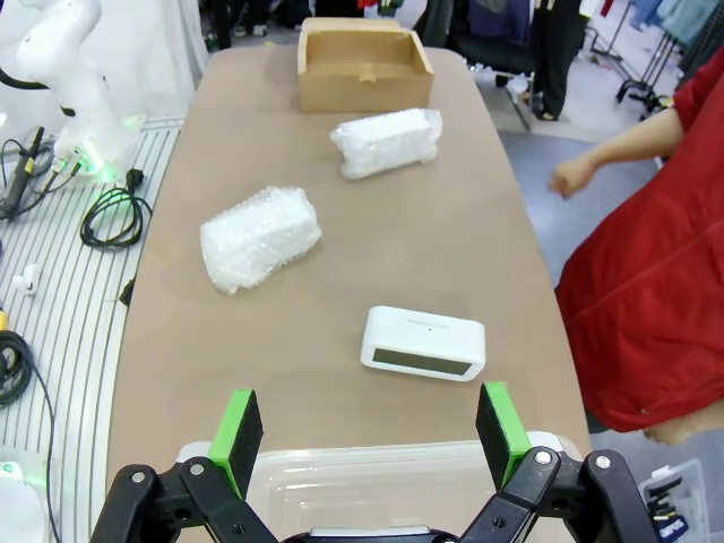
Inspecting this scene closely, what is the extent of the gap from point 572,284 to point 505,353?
0.934 ft

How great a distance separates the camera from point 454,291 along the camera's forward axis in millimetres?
546

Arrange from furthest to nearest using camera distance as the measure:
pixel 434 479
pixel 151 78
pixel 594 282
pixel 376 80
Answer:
pixel 151 78
pixel 376 80
pixel 594 282
pixel 434 479

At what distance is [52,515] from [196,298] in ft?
1.494

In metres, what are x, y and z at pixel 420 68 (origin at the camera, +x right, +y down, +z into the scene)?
(0.113, -0.413, 0.724)

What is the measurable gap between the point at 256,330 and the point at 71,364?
15.37 inches

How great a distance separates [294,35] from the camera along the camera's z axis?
2534 millimetres

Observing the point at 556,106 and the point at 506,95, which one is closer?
the point at 556,106

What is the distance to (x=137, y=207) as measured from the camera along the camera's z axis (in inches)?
28.70

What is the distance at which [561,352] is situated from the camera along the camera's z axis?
508 mm

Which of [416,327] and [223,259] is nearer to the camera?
[416,327]

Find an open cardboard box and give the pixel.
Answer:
(362, 67)

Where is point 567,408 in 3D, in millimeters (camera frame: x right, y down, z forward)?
(263, 165, 466)

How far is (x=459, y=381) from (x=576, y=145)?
2.274 m

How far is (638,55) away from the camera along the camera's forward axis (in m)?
3.178

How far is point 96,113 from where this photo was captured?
701 mm

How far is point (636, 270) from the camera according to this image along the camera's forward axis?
508 mm

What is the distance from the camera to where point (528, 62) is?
1.891m

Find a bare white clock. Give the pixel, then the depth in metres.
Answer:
(424, 343), 0.428 metres
